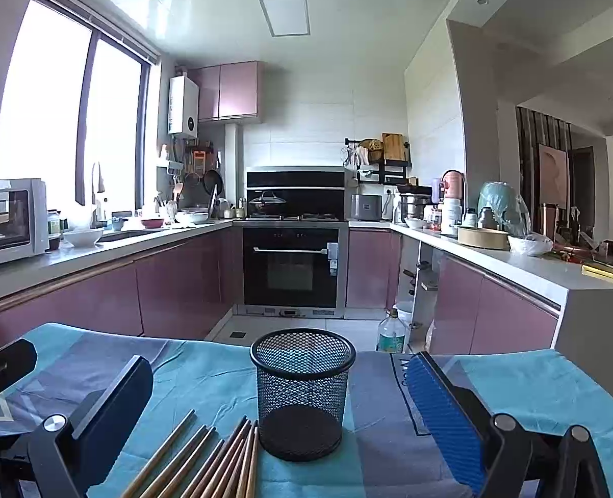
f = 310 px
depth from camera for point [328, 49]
about 7.5 ft

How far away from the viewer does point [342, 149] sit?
about 9.2 ft

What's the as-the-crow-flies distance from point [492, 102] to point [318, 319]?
about 6.7 ft

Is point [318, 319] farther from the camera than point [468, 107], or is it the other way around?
point [318, 319]

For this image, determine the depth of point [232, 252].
about 7.9 ft

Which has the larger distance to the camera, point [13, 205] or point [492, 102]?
point [492, 102]

